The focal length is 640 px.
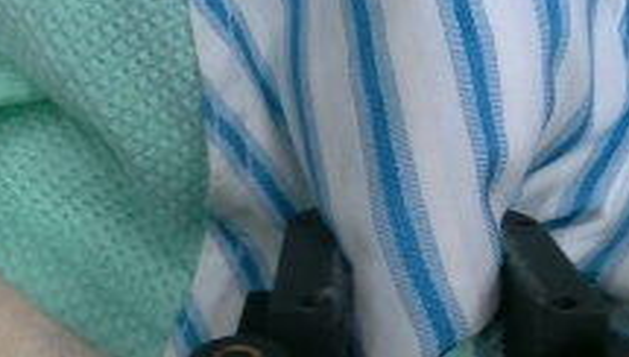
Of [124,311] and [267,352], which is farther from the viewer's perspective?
[124,311]

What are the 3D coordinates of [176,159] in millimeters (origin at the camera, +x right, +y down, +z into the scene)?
(-20, -3, 96)

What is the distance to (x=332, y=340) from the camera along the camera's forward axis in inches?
2.88

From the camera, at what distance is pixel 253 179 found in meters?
0.096

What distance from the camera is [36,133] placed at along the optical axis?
0.101 metres

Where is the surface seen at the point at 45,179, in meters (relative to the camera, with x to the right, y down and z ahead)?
(-0.041, 0.000, 0.099)

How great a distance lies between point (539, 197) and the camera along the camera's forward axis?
9.4cm

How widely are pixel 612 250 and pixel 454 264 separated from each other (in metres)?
0.029

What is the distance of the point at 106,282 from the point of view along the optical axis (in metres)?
0.094

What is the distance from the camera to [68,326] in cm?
10.2

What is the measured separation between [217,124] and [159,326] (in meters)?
0.031

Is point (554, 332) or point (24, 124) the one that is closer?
point (554, 332)

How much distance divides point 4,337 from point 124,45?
0.057 m

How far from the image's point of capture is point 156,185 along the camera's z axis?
0.096 m

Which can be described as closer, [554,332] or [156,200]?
[554,332]

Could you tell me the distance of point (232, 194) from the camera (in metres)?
0.096

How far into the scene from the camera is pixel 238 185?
0.096 metres

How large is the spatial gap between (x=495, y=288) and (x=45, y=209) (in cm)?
6.7

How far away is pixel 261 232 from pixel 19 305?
0.046m

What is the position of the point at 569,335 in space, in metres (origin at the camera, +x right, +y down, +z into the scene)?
(0.029, 0.018, 0.069)

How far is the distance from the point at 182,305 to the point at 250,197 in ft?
0.062
